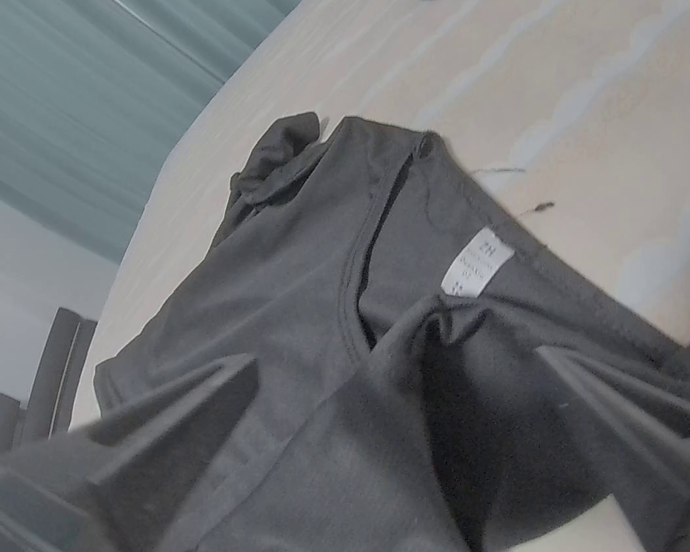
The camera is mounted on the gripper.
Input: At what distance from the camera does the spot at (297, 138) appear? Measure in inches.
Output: around 10.8 in
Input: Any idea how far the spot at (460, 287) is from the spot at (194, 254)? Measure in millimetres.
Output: around 357 mm
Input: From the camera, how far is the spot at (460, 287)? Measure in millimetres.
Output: around 134 mm
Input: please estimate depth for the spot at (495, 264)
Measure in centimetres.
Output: around 12.6 cm
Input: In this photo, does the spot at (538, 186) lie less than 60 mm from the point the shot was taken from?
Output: no
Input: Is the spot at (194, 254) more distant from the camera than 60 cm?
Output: no
